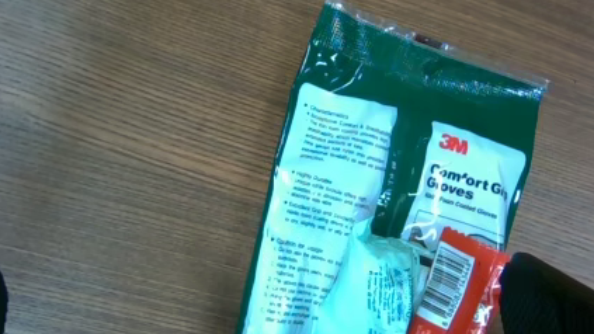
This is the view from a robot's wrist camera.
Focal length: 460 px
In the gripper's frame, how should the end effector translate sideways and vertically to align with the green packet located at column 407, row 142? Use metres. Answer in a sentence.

The sideways and vertical offset from the gripper's axis to the green packet located at column 407, row 142 is 0.07 metres to the right and 0.04 metres down.

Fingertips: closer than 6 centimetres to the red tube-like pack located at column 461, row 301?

No.

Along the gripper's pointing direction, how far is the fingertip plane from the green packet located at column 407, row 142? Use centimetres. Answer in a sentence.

To be level with the green packet located at column 407, row 142, the gripper must still advance 13 centimetres.

